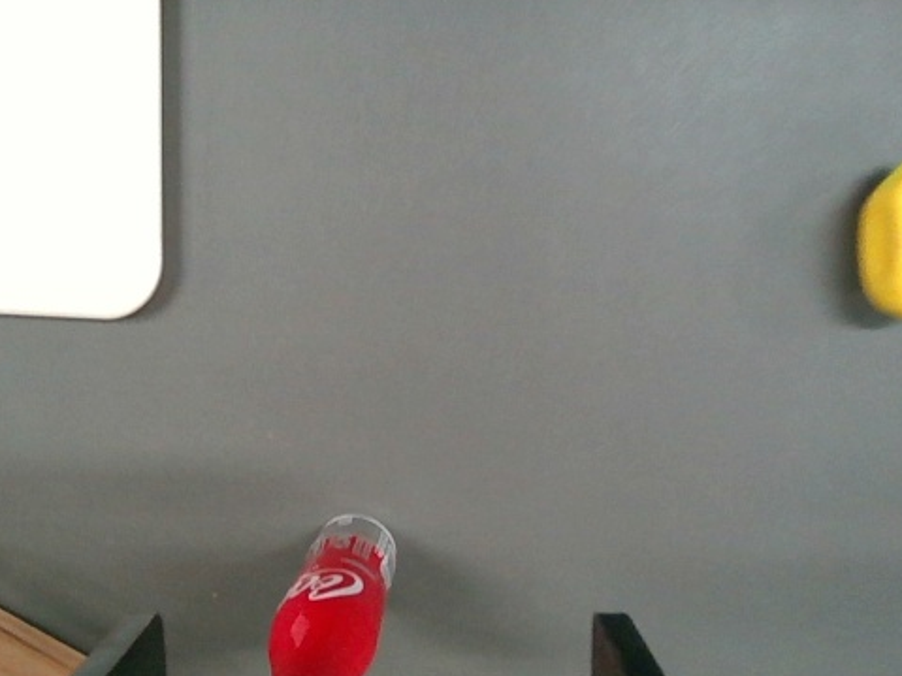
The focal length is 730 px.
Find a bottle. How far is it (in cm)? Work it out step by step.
Location: (322, 639)
Endpoints: (269, 631), (373, 657)
Apparent size = sqrt((373 - 269)^2 + (657 - 631)^2) = 107 px
True size: about 4.9 cm
Distance = focal length * true size / apparent size = 730 * 4.9 / 107 = 33.4 cm
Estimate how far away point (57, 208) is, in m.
0.424
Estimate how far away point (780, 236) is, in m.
0.415
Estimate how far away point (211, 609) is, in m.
0.460
